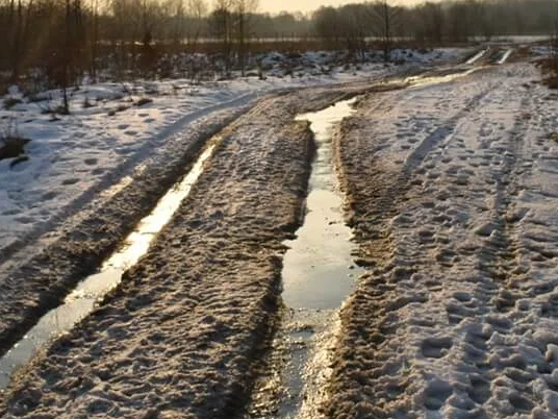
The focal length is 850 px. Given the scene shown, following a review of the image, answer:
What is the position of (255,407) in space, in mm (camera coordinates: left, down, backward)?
(140, 1159, -5181)

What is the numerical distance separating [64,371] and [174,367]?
0.72 m

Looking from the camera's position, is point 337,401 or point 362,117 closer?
point 337,401

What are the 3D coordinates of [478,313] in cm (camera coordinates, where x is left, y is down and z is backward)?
(-150, 77, -653)

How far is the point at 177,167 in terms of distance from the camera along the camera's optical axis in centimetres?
1301

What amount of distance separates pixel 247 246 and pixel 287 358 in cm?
277

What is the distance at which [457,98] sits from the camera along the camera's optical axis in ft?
73.5

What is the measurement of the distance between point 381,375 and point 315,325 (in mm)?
1114

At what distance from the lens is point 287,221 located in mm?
9687

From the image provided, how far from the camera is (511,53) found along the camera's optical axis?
192 feet

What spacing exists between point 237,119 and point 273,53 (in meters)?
34.3

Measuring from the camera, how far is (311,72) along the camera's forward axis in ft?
122

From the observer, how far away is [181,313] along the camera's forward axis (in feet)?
21.9

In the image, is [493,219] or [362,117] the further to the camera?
[362,117]

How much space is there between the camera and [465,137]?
15102 mm

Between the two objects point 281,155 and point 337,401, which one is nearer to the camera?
point 337,401

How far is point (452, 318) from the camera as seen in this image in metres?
6.41

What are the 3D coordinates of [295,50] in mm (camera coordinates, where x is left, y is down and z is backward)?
(-1054, -10367, -54769)

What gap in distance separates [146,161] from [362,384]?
846 centimetres

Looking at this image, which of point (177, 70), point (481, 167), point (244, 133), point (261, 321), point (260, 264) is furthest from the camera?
point (177, 70)

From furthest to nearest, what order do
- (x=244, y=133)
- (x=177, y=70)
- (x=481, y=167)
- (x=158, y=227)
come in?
1. (x=177, y=70)
2. (x=244, y=133)
3. (x=481, y=167)
4. (x=158, y=227)

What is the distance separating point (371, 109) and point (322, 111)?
4.24 feet

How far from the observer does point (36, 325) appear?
666 cm
